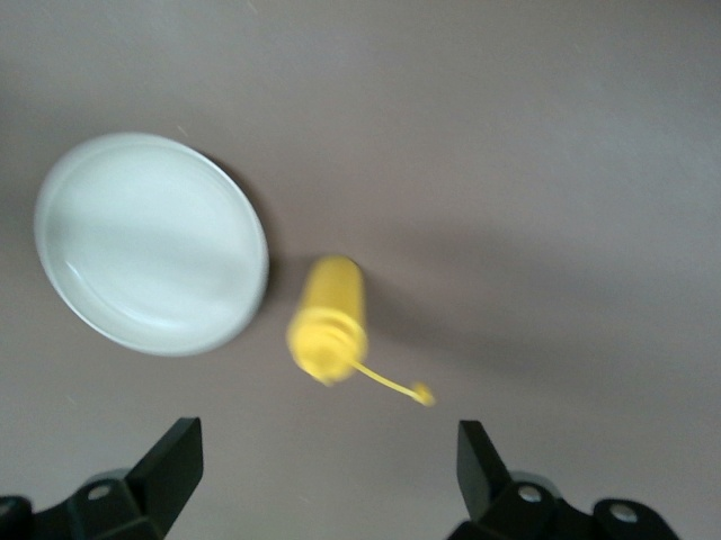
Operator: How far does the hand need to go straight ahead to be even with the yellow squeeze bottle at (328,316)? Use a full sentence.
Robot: The fingertips would draw even with the yellow squeeze bottle at (328,316) after a forward move of 5.7 inches.
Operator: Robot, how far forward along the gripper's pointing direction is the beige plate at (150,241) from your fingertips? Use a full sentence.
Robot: The forward offset of the beige plate at (150,241) from the gripper's fingertips along the tool axis is 9.5 inches.
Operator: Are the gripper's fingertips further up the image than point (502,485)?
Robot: Yes.
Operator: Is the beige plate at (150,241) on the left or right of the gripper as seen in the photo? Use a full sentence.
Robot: Relative to the end effector, the beige plate at (150,241) falls on the left.
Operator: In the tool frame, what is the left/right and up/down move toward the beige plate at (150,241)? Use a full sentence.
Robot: The sideways and vertical offset from the gripper's axis to the beige plate at (150,241) is 7.1 inches to the left and 2.4 inches up.
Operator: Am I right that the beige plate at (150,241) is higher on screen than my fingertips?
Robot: Yes.
